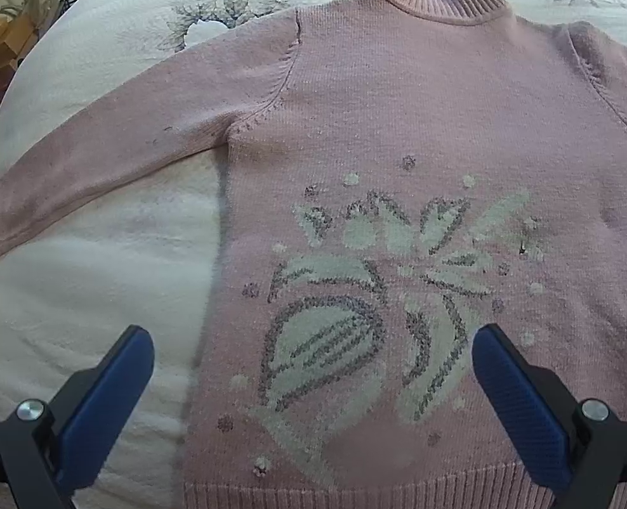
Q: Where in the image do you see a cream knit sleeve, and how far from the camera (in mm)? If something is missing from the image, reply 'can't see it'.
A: can't see it
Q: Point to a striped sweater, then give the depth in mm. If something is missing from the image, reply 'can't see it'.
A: can't see it
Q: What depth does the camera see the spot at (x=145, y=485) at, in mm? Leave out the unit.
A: 246
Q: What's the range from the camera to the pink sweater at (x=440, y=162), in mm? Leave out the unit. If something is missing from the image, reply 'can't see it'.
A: 318
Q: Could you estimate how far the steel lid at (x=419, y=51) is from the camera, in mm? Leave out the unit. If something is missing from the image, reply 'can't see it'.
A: can't see it
